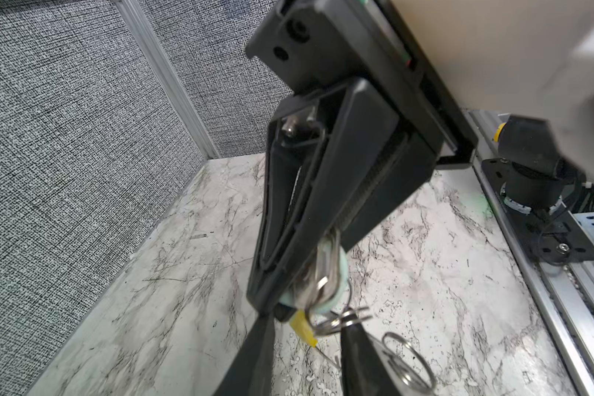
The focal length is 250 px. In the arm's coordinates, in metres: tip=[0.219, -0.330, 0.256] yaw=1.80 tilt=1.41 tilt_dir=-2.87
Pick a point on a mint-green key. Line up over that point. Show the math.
Mint-green key: at (341, 282)
Where the gripper would land: (303, 323)
Error right in the picture ≈ 0.019 m
Error up in the picture ≈ -0.002 m
Picture right, in the arm's axes = (cos(yaw), sin(yaw)) = (cos(1.80), sin(1.80)) = (-0.227, 0.974)
Picture up, in the arm's axes = (-sin(yaw), cos(yaw)) = (-0.974, -0.227)
Move = error right × picture right + error up × picture up = 0.019 × (-0.227, 0.974) + (-0.002) × (-0.974, -0.227) = (-0.002, 0.019) m
Goal = tip + move = (0.219, -0.330) + (-0.002, 0.019) = (0.217, -0.311) m
Length of the move = √((-0.002)² + 0.019²) = 0.019 m
Already lined up (within 0.02 m)? 0.019 < 0.02, so yes
